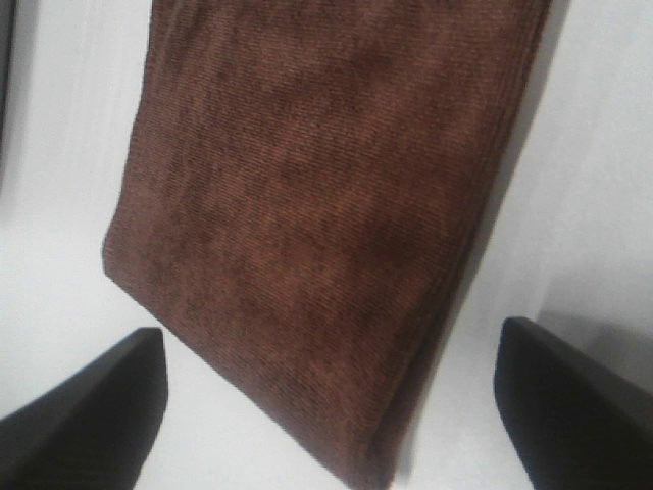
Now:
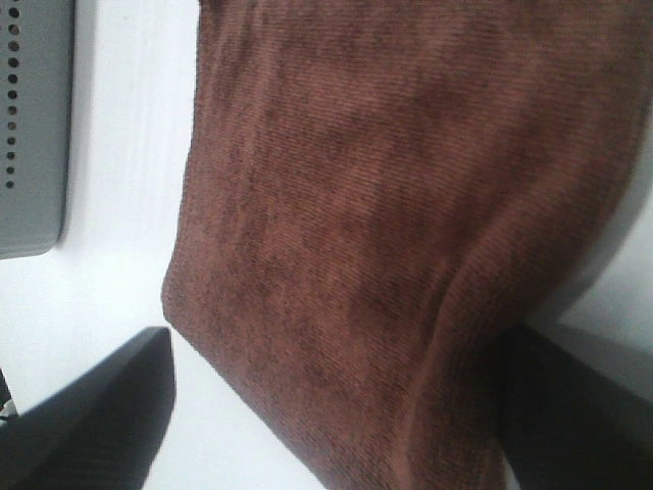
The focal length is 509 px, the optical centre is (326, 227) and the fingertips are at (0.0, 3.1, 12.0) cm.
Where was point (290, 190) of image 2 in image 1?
[235, 144]
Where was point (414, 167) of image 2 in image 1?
[347, 121]
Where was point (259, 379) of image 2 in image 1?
[196, 318]
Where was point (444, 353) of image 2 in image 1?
[365, 273]
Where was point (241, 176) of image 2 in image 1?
[189, 133]
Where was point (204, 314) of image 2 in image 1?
[145, 265]
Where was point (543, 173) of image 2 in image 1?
[450, 120]
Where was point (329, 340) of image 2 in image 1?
[263, 275]
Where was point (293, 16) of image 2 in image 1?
out of view
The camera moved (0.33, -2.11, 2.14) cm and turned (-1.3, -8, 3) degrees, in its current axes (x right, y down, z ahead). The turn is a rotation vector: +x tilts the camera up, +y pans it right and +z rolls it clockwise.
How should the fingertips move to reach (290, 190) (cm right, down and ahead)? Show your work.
Same point in image 1: (235, 144)
Lens distortion: small
Without the rotation = (235, 144) rotated by (1.3, 8, -3) degrees = (302, 136)
Disparity in y = 136 - 190 = -54 px
Pixels from centre = 136 - 227 = -91 px
Depth = (focal length * move down - pixels from centre * move ahead) / disparity = (509 * (-2.11) - (-91) * 2.14) / (-54) = (-1073.99 - (-194.74)) / (-54) = -879.25 / (-54) = 16.3 cm
Right of the camera = (x - centre x) * depth / focal length = (290 - 326) * 16.3 / 509 = -1.2 cm
Down from the camera = (y - centre y) * depth / focal length = (190 - 227) * 16.3 / 509 = -1.2 cm
From the fingertips = (right, down, depth) - fingertips = (-1.2, -1.2, 16.3) - (0.0, 3.1, 12.0) = (-1.2, -4.3, 4.3) cm
Between the fingers? no
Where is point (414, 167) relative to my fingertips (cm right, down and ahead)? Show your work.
Same point in image 1: (347, 121)
Lens distortion: small
Without the rotation = (347, 121) rotated by (1.3, 8, -3) degrees = (413, 104)
Disparity in y = 104 - 167 = -63 px
Pixels from centre = 104 - 227 = -123 px
Depth = (focal length * move down - pixels from centre * move ahead) / disparity = (509 * (-2.11) - (-123) * 2.14) / (-63) = (-1073.99 - (-263.22)) / (-63) = -810.77 / (-63) = 12.9 cm
Right of the camera = (x - centre x) * depth / focal length = (414 - 326) * 12.9 / 509 = 2.2 cm
Down from the camera = (y - centre y) * depth / focal length = (167 - 227) * 12.9 / 509 = -1.5 cm
From the fingertips = (right, down, depth) - fingertips = (2.2, -1.5, 12.9) - (0.0, 3.1, 12.0) = (2.2, -4.6, 0.9) cm
Between the fingers? no
